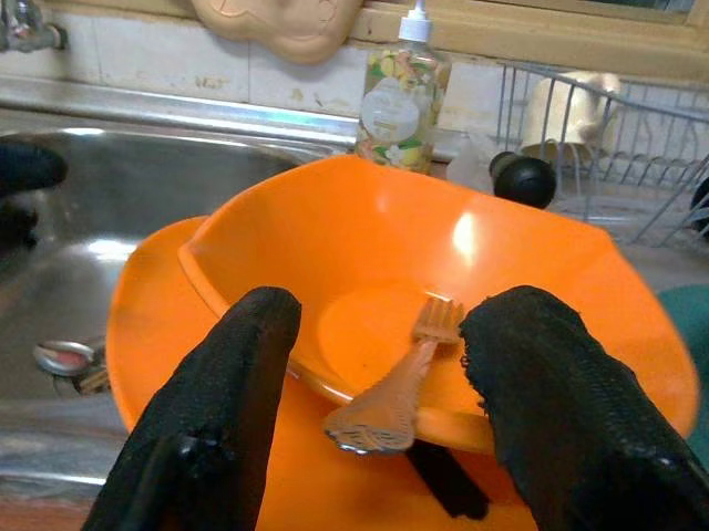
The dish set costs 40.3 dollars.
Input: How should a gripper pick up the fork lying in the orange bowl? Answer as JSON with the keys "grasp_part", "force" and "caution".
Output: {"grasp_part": "handle", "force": "light but firm", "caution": "lift it slowly so the bowl does not tip or slide"}
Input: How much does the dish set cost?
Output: The dish set costs 40.3 dollars.
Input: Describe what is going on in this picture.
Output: A gripper with dark fingers is reaching towards orange dishes at the edge of a metal kitchen sink. A fork rests in the bowl on top. Behind the dishes are a pump bottle and a wire rack against a tiled wall.
Input: 3.4 inches: is the fork at (390, 389) farther than that from the camera?
Output: yes
Input: For my depth test, please say which of the spot at pixel (135, 349) and the spot at pixel (160, 125) is the farther object.
Output: the spot at pixel (160, 125)
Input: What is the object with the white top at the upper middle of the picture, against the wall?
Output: It is a pump bottle with a flowery pattern.
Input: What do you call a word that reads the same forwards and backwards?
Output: A palindrome
